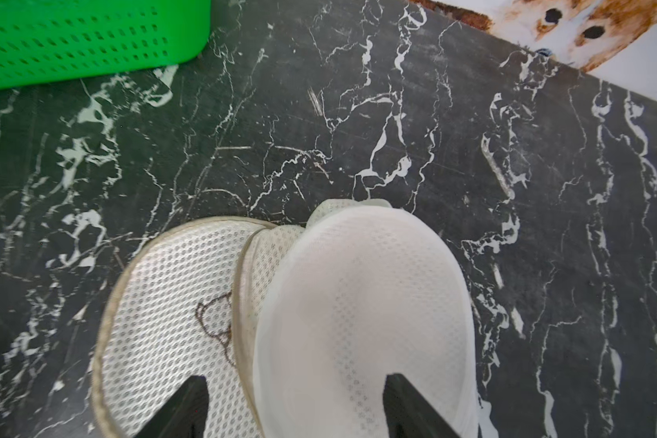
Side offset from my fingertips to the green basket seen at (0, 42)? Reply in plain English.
The side offset from the fingertips to the green basket works out to 19.4 cm to the left.
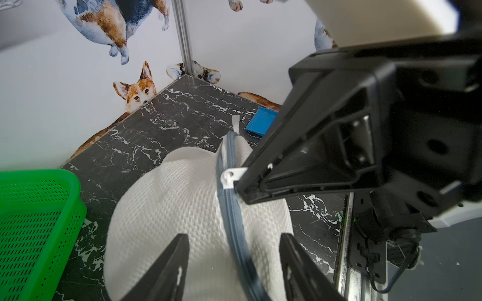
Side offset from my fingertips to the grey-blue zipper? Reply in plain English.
The side offset from the fingertips to the grey-blue zipper works out to 0.9 cm to the right.
